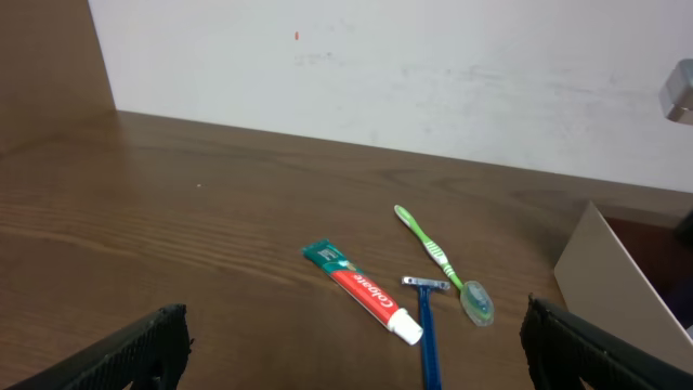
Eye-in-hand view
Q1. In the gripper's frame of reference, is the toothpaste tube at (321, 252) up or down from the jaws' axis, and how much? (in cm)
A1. down 13.5 cm

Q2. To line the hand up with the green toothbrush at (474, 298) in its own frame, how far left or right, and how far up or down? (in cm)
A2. right 11.2 cm / down 14.8 cm

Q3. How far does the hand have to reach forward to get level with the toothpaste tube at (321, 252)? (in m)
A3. 0.221 m

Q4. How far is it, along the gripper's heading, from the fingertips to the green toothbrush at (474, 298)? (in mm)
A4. 171 mm

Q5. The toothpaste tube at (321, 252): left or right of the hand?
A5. left

